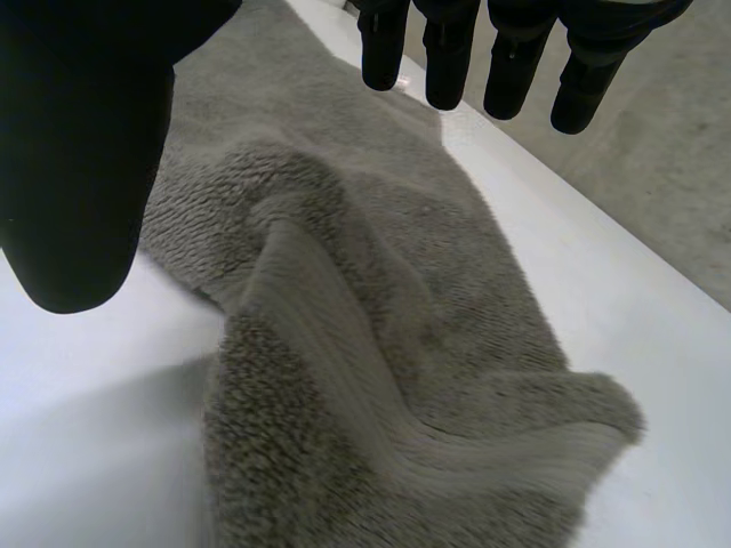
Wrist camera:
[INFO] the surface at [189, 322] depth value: 7.7 inches
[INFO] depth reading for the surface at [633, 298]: 16.8 inches
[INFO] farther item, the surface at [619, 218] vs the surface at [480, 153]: The surface at [619, 218]
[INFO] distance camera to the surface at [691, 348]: 15.9 inches
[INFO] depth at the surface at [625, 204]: 25.0 inches
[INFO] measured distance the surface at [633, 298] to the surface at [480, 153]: 9.5 inches
